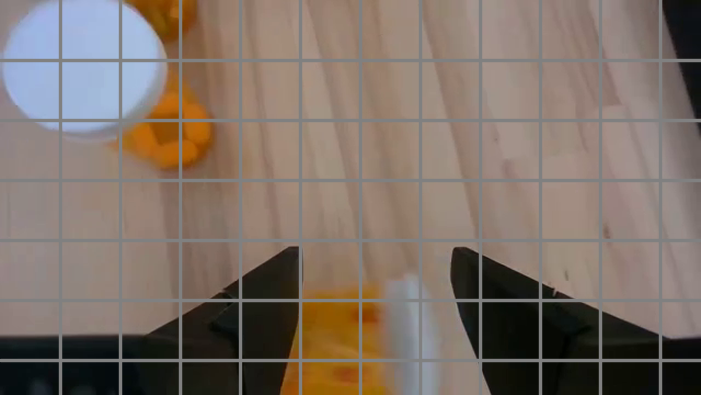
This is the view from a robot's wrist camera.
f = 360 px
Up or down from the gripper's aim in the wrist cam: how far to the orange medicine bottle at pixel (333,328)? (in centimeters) 5.6 down
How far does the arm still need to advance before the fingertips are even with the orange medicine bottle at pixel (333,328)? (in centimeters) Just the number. 3.5
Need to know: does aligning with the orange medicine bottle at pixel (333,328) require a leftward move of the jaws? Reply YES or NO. YES.
